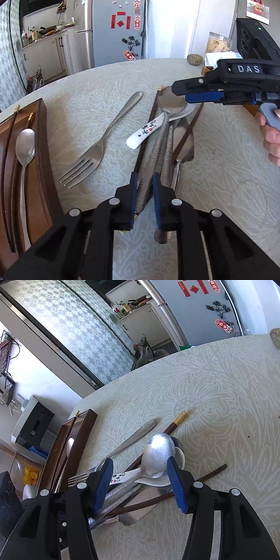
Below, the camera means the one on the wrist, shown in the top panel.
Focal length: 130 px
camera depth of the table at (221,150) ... 16.2 cm
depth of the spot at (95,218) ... 6.0 cm
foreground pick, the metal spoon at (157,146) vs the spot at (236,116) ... the metal spoon at (157,146)
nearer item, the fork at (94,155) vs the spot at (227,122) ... the fork at (94,155)
